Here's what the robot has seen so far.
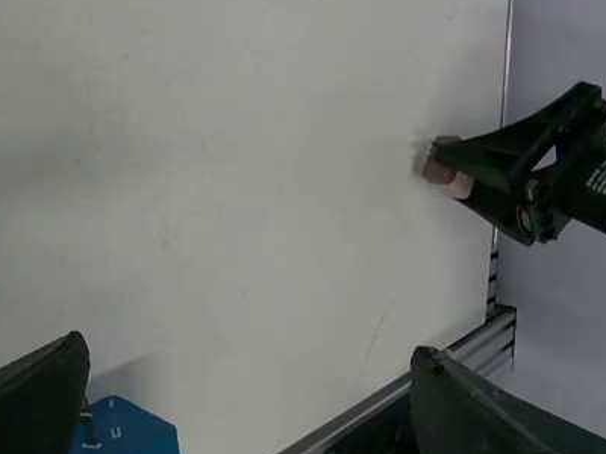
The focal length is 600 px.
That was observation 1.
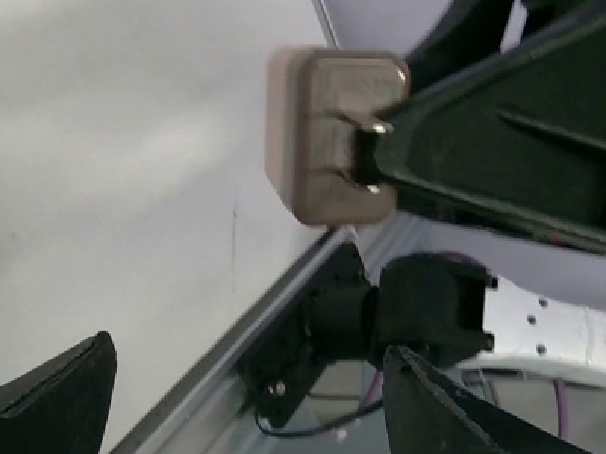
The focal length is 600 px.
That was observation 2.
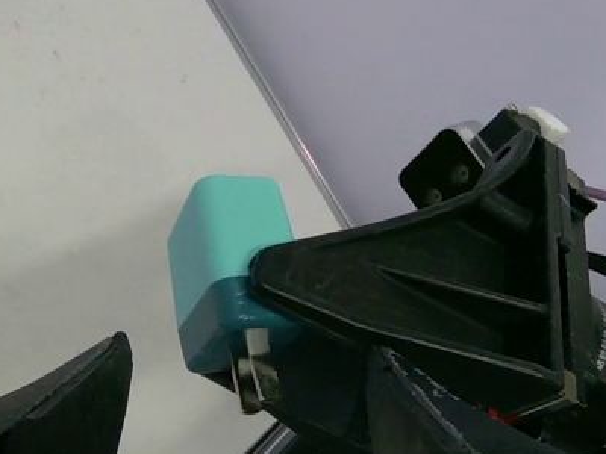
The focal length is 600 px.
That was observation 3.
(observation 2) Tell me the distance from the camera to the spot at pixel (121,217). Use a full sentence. The spot at pixel (121,217) lies at roughly 0.376m from the camera.
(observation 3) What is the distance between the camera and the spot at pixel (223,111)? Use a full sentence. The distance between the lens and the spot at pixel (223,111) is 0.664m.
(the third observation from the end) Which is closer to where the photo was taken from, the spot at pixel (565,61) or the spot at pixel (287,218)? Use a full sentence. When the spot at pixel (565,61) and the spot at pixel (287,218) are compared by distance to the camera, the closer is the spot at pixel (287,218).
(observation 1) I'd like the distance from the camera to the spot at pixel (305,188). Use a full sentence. The distance from the camera to the spot at pixel (305,188) is 0.430m.
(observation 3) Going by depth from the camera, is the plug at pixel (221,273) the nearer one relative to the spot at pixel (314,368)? Yes.
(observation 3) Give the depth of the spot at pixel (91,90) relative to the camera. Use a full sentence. The spot at pixel (91,90) lies at roughly 0.527m from the camera.
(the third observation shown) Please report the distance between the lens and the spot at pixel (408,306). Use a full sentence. The distance from the camera to the spot at pixel (408,306) is 0.156m.
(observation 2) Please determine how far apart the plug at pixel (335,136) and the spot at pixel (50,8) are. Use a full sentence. distance from the plug at pixel (335,136) to the spot at pixel (50,8) is roughly 0.293m
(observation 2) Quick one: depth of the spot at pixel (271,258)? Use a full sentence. From the lens, the spot at pixel (271,258) is about 0.498m away.
